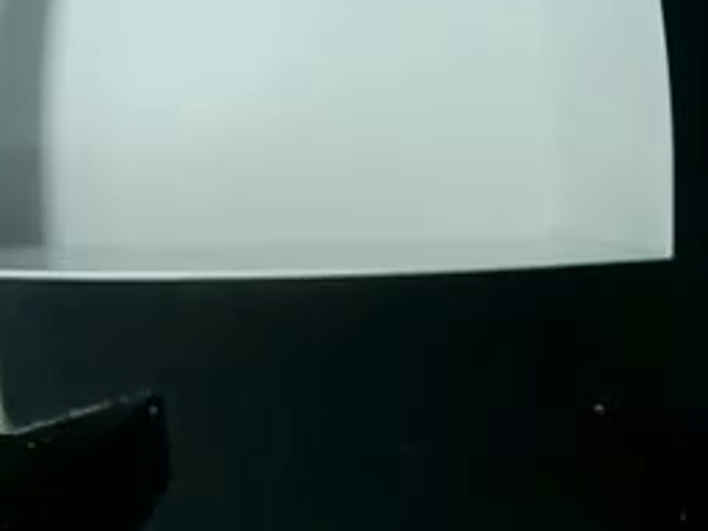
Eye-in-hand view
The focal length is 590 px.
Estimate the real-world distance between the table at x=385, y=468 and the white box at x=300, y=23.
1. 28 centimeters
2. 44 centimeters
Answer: 1. 28 centimeters
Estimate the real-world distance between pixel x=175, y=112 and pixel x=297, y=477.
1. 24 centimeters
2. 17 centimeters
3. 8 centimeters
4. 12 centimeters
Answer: 1. 24 centimeters
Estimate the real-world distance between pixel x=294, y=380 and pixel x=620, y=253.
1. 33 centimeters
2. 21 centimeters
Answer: 2. 21 centimeters
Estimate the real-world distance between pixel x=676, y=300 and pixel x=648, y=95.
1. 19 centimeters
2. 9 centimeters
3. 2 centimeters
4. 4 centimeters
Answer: 1. 19 centimeters
